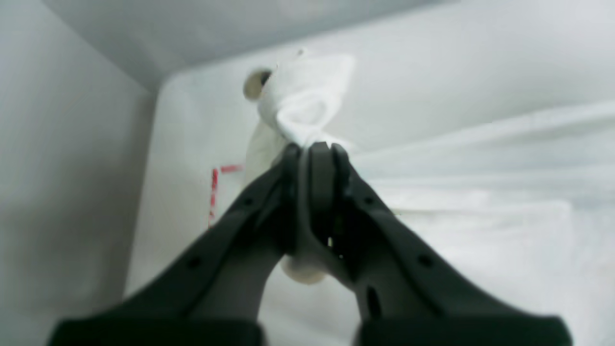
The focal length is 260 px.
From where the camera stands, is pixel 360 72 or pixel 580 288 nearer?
pixel 580 288

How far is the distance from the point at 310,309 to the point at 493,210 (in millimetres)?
268

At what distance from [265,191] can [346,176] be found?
0.097ft

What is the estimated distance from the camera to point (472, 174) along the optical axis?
1.111ft

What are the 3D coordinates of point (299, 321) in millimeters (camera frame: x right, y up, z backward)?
(-18, -197, -353)

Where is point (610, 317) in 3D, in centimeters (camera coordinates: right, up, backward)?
(30.3, -14.5, -25.7)

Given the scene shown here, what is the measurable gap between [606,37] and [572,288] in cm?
35.4

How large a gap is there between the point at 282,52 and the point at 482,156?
1.430 ft

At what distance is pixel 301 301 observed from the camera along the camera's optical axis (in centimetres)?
36.1

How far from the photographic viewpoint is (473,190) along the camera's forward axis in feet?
1.087

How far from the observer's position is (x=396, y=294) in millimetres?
64

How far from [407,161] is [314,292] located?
22.5 cm

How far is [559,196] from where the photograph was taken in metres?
0.304

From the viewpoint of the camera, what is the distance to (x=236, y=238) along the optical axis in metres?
0.070

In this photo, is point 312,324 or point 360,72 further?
point 360,72

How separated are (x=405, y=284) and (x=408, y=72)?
0.460 meters

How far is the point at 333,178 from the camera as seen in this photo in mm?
99

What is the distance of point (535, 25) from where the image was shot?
0.402 m

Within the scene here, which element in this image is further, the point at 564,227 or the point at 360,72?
the point at 360,72

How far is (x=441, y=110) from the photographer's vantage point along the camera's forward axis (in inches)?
15.77

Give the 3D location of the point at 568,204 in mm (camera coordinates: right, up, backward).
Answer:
(299, -34, -300)
